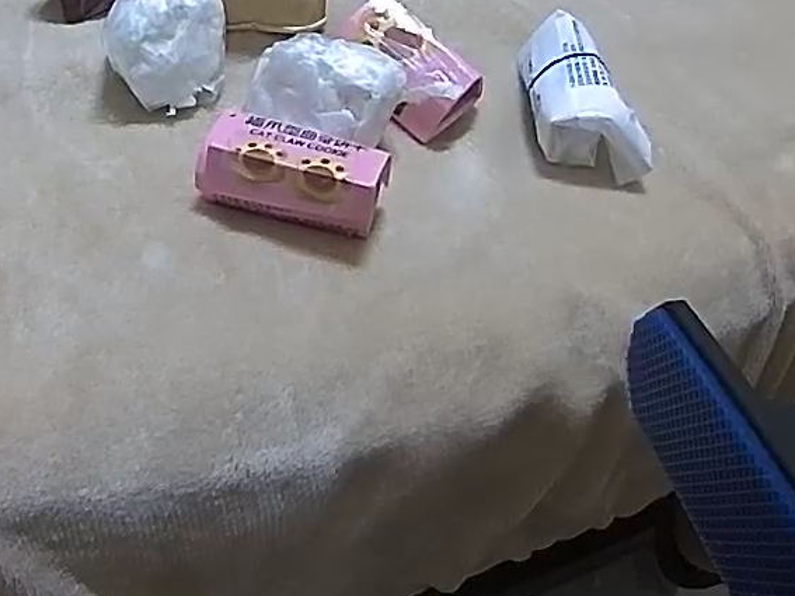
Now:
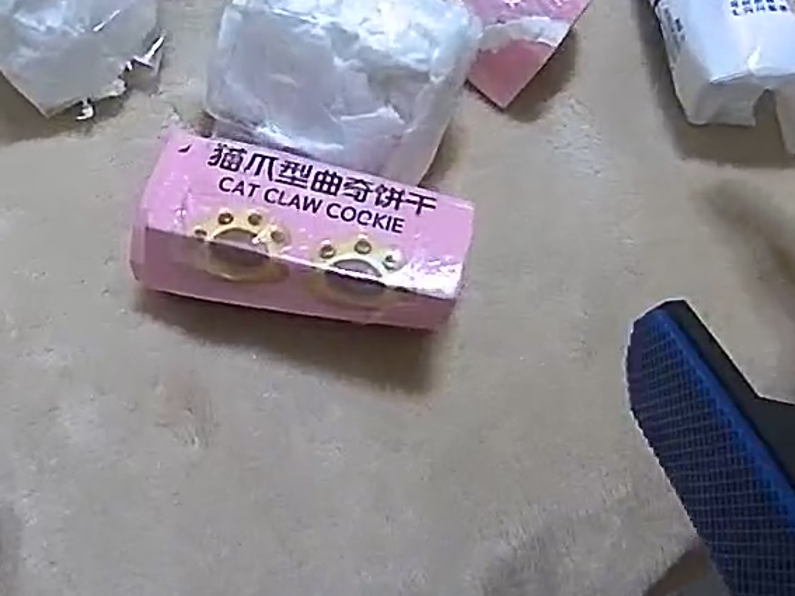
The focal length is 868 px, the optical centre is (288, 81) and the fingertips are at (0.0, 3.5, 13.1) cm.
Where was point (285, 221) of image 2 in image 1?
[284, 147]
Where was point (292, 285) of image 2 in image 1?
[285, 183]
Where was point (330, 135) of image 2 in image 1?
[313, 124]
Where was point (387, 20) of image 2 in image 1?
[350, 61]
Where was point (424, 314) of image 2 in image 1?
[358, 214]
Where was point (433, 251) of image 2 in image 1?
[363, 167]
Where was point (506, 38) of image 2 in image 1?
[425, 96]
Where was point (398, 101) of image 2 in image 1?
[353, 108]
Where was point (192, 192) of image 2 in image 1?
[235, 134]
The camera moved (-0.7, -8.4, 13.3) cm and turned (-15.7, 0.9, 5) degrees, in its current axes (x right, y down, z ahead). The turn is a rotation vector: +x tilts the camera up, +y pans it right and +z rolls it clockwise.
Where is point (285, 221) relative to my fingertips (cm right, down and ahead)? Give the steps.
In image 1: (284, 147)
Lens distortion: small
Corrected for the turn = (284, 147) rotated by (15.7, -0.9, -5) degrees = (265, -92)
Shift in y = -92 - 221 = -313 px
Pixels from centre = -92 - 81 = -173 px
Depth = (focal length × move down - pixels from centre × move ahead) / shift = (868 × (-8.4) - (-173) × 13.3) / (-313) = (-7291.2 - (-2300.9)) / (-313) = -4990.3 / (-313) = 15.9 cm
Right of the camera = (x - centre x) × depth / focal length = (285 - 288) × 15.9 / 868 = -0.1 cm
Down from the camera = (y - centre y) × depth / focal length = (221 - 81) × 15.9 / 868 = 2.6 cm
Offset = (right, down, depth) - fingertips = (-0.1, 2.6, 15.9) - (0.0, 3.5, 13.1) = (-0.1, -0.9, 2.8) cm
Would the fingertips close on that exact spot? no
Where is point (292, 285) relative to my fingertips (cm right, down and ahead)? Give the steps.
In image 1: (285, 183)
Lens distortion: small
Corrected for the turn = (285, 183) rotated by (15.7, -0.9, -5) degrees = (270, -56)
Shift in y = -56 - 285 = -341 px
Pixels from centre = -56 - 81 = -137 px
Depth = (focal length × move down - pixels from centre × move ahead) / shift = (868 × (-8.4) - (-137) × 13.3) / (-341) = (-7291.2 - (-1822.1)) / (-341) = -5469.1 / (-341) = 16.0 cm
Right of the camera = (x - centre x) × depth / focal length = (292 - 288) × 16.0 / 868 = 0.1 cm
Down from the camera = (y - centre y) × depth / focal length = (285 - 81) × 16.0 / 868 = 3.8 cm
Offset = (right, down, depth) - fingertips = (0.1, 3.8, 16.0) - (0.0, 3.5, 13.1) = (0.1, 0.3, 2.9) cm
Would the fingertips close on that exact spot? no
